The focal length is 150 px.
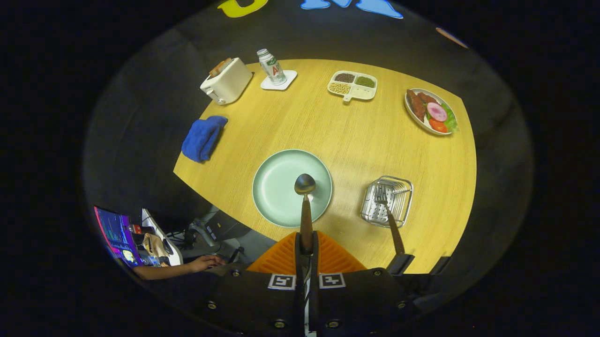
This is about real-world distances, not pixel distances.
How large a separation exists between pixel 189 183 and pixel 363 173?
0.633 metres

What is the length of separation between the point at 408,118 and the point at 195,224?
6.095ft

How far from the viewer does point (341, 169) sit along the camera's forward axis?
1.241 feet

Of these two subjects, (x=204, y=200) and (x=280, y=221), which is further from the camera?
(x=204, y=200)

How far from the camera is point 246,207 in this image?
41.5cm

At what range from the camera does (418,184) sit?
12.43 inches

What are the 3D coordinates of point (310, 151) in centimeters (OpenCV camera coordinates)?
(1.8, -7.1, 41.1)

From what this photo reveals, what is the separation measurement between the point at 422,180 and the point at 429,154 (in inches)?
3.70

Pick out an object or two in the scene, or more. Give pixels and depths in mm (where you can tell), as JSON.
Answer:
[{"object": "fork", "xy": [388, 217]}, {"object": "wire cutlery holder", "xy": [398, 187]}, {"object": "blue cloth", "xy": [203, 137], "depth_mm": 442}, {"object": "coaster", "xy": [290, 76], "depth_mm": 517}, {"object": "pale green plate", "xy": [276, 197], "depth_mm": 395}, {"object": "spoon", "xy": [304, 190]}]

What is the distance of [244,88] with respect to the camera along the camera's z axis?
566 mm

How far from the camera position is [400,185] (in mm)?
310

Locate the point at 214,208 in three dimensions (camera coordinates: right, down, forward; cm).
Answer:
(-84.5, 37.5, 125.2)

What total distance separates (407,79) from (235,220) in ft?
4.063

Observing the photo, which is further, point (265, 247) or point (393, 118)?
point (265, 247)

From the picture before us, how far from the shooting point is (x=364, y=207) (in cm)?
33.0

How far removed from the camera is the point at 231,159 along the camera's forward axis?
0.471m

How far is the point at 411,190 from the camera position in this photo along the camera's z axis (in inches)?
9.17

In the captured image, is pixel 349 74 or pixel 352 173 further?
pixel 349 74
